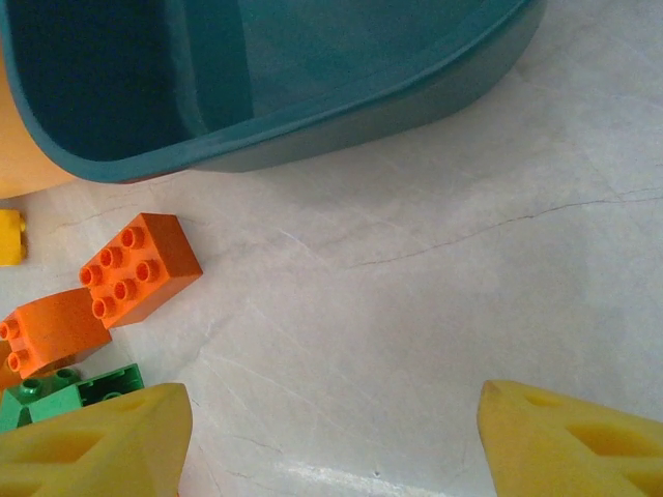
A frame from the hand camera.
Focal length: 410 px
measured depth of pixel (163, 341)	192 mm
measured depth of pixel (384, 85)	77 mm
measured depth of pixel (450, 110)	120 mm
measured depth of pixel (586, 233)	117 mm
